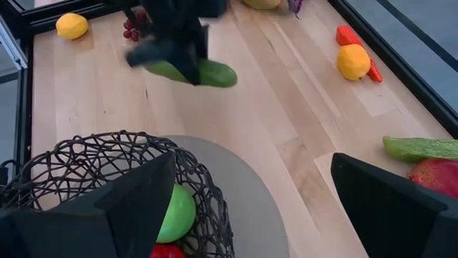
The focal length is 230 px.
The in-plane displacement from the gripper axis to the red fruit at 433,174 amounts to 27.0 centimetres to the right and 11.5 centimetres down.
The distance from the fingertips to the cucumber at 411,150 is 36.8 centimetres.
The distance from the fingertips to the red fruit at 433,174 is 34.1 centimetres.
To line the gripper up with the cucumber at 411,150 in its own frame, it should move 27.3 centimetres to the right and 10.2 centimetres down.
